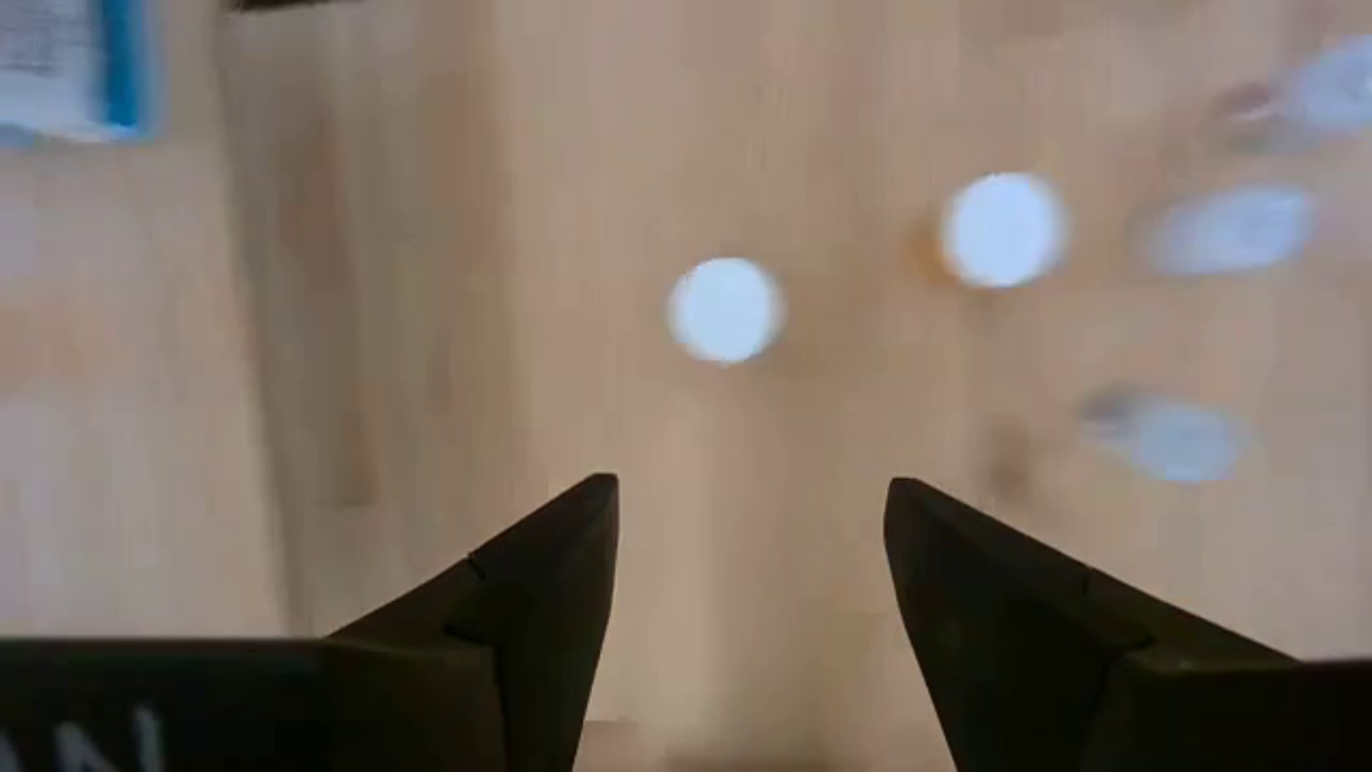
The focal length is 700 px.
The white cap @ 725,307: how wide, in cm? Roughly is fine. 5
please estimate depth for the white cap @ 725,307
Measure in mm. 295
